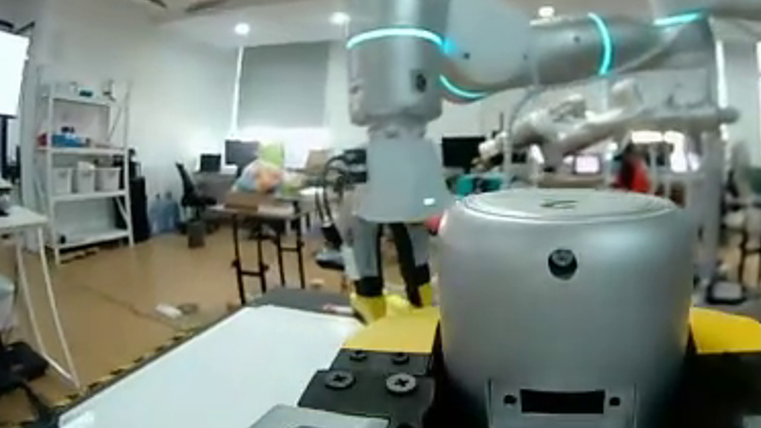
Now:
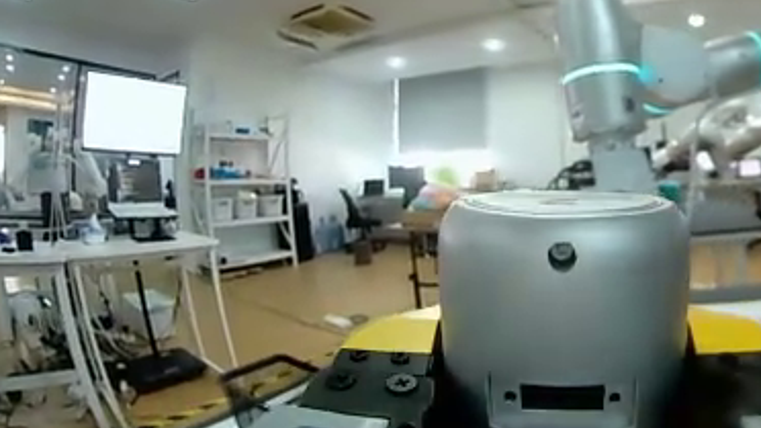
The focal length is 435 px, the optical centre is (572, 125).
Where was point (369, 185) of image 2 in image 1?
[205, 160]
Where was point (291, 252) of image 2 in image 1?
[127, 232]
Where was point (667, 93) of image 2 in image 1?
[475, 72]
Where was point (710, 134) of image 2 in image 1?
[543, 127]
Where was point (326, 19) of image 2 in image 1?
out of view
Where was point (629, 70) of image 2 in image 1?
[426, 39]
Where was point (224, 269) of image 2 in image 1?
[63, 249]
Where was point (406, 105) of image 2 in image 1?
[248, 76]
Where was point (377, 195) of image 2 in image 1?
[213, 171]
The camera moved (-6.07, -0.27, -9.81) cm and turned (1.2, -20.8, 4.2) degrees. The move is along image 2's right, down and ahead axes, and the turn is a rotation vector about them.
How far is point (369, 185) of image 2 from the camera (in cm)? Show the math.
Match in image 1: (205, 160)
Lens distortion: too large to triangulate
Estimated depth ≈ 548.7 cm
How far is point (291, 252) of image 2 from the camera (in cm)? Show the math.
Match in image 1: (127, 232)
Lens distortion: too large to triangulate
Estimated depth ≈ 398.5 cm
